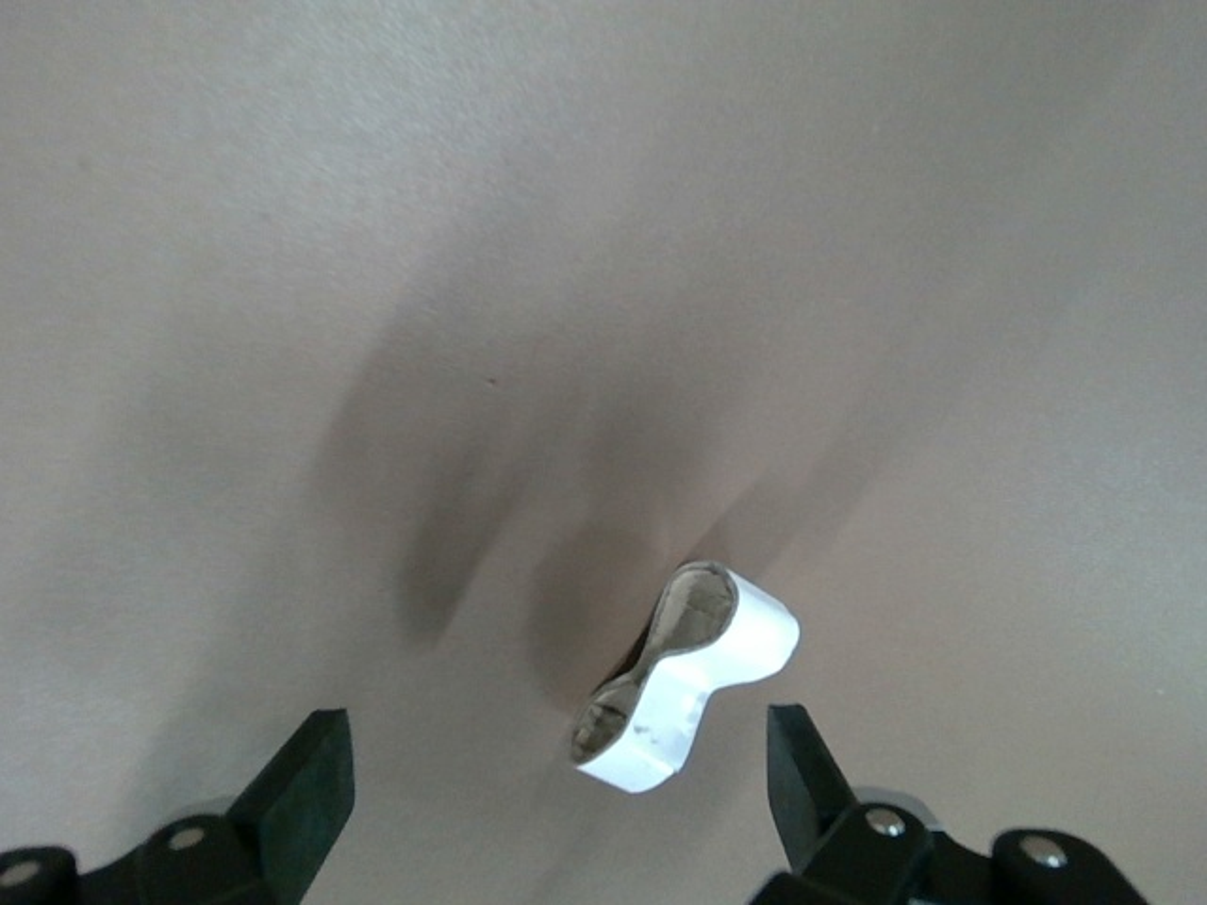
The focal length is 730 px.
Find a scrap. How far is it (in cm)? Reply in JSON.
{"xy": [689, 681], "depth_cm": 16.1}
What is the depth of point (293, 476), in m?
0.155
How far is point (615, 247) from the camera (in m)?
0.157
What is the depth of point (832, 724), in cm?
20.3
